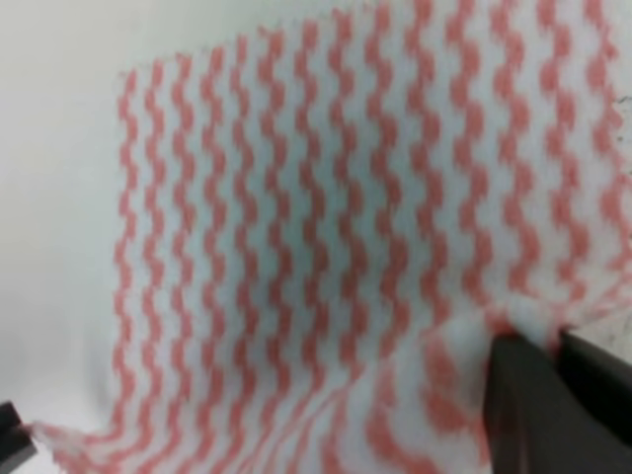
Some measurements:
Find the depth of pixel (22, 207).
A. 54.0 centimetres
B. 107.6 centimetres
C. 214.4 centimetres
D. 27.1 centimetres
D
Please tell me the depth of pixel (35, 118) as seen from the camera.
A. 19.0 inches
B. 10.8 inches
B
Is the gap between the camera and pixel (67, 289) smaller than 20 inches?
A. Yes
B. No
A
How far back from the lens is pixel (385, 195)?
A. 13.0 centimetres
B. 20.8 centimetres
B
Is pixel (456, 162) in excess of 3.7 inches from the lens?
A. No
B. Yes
B
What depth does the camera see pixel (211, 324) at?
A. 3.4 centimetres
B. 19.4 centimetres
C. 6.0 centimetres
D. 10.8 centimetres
B
